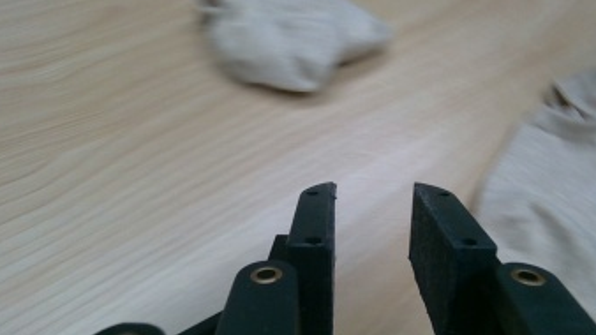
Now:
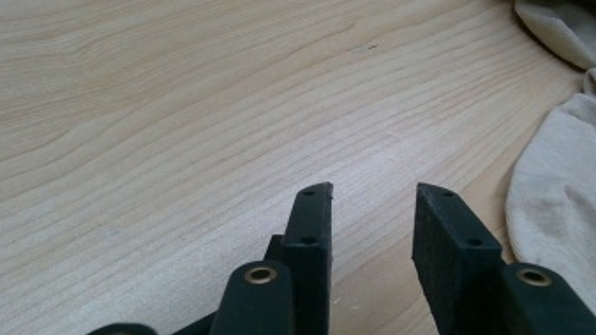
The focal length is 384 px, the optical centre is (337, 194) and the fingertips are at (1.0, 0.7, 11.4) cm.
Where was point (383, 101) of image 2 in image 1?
[357, 120]
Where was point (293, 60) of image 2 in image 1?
[271, 82]
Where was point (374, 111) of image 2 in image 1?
[348, 131]
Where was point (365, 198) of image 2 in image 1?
[340, 216]
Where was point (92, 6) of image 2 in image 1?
[76, 35]
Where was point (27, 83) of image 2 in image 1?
[13, 114]
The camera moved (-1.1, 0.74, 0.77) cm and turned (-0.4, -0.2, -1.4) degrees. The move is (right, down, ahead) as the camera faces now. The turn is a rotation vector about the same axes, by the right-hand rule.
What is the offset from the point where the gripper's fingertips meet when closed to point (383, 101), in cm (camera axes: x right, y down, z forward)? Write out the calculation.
In image 1: (357, 120)
Lens distortion: small
Corrected for the turn = (357, 120) rotated by (0.4, 0.2, 1.4) degrees = (360, 118)
Shift in x = 360 - 383 = -23 px
Pixels from centre = 360 - 337 = 23 px
Depth = (focal length * move right - pixels from centre * move ahead) / shift = (384 * (-1.1) - 23 * 0.77) / (-23) = (-422.4 - 17.71) / (-23) = -440.11 / (-23) = 19.1 cm
Right of the camera = (x - centre x) * depth / focal length = (383 - 337) * 19.1 / 384 = 2.3 cm
Down from the camera = (y - centre y) * depth / focal length = (101 - 194) * 19.1 / 384 = -4.6 cm
From the fingertips = (right, down, depth) - fingertips = (2.3, -4.6, 19.1) - (1.0, 0.7, 11.4) = (1.3, -5.3, 7.7) cm
Between the fingers? no
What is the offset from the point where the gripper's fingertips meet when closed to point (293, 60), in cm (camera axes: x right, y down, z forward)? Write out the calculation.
In image 1: (271, 82)
Lens distortion: small
Corrected for the turn = (271, 82) rotated by (0.4, 0.2, 1.4) degrees = (275, 78)
Shift in x = 275 - 293 = -18 px
Pixels from centre = 275 - 337 = -62 px
Depth = (focal length * move right - pixels from centre * move ahead) / shift = (384 * (-1.1) - (-62) * 0.77) / (-18) = (-422.4 - (-47.74)) / (-18) = -374.66 / (-18) = 20.8 cm
Right of the camera = (x - centre x) * depth / focal length = (293 - 337) * 20.8 / 384 = -2.4 cm
Down from the camera = (y - centre y) * depth / focal length = (60 - 194) * 20.8 / 384 = -7.3 cm
From the fingertips = (right, down, depth) - fingertips = (-2.4, -7.3, 20.8) - (1.0, 0.7, 11.4) = (-3.4, -8.0, 9.4) cm
Between the fingers? no
